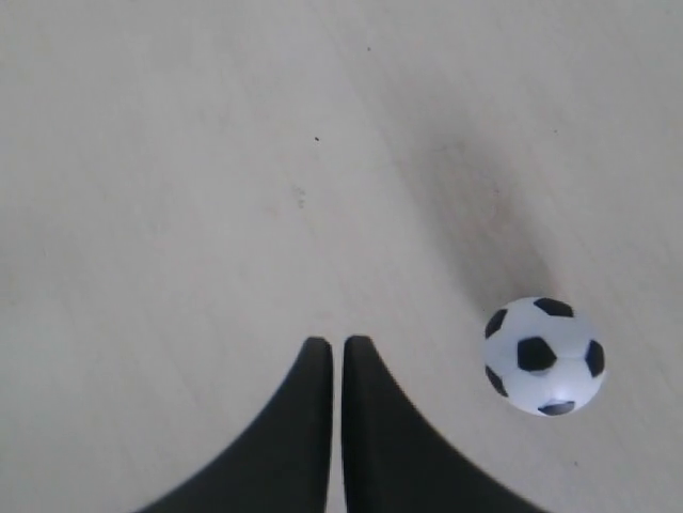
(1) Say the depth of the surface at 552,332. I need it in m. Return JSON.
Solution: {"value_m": 0.147}
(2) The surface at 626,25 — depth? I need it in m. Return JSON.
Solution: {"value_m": 0.173}
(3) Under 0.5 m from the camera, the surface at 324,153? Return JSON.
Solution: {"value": true}
